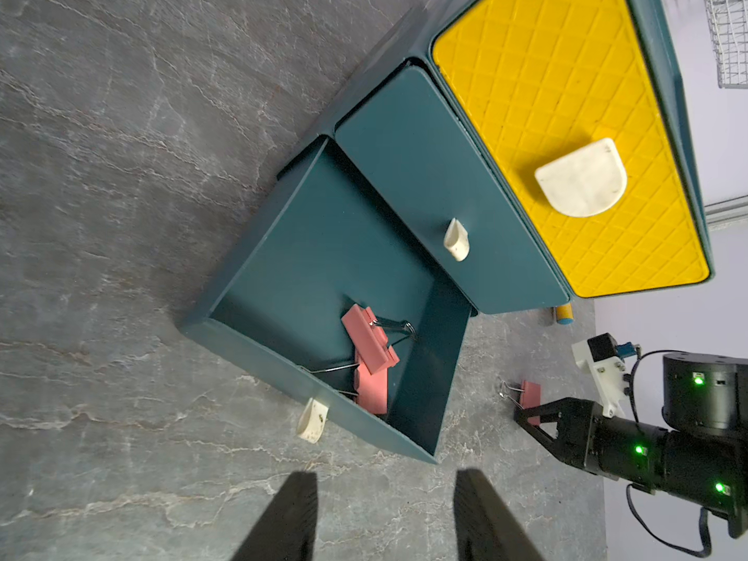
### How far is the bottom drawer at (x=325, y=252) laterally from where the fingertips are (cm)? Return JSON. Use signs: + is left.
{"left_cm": 4.4}

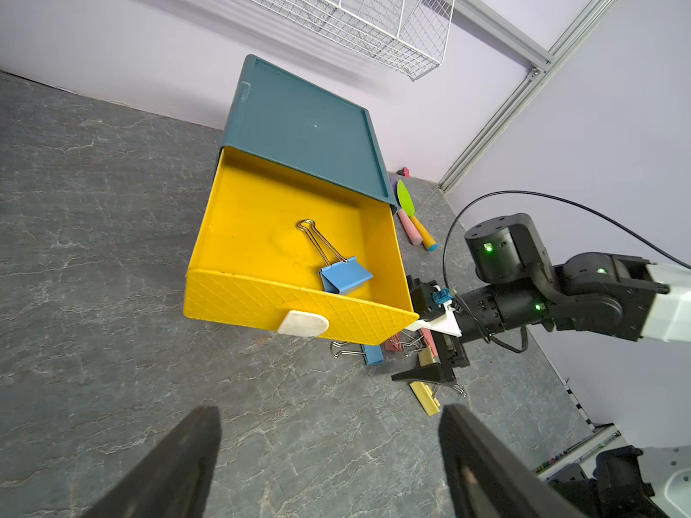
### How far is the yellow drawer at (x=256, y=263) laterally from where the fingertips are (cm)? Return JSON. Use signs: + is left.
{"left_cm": 6.2}

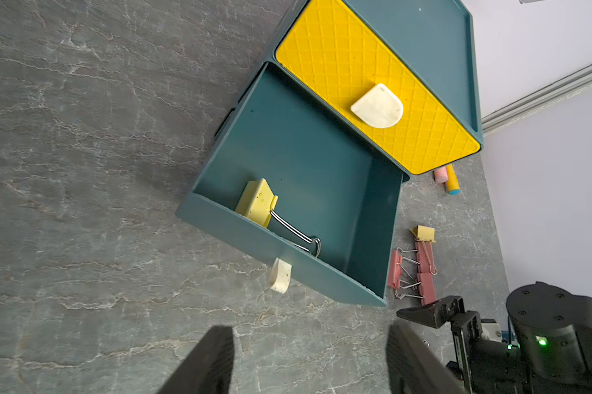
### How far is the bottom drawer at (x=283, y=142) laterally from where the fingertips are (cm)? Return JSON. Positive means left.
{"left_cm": 2.3}

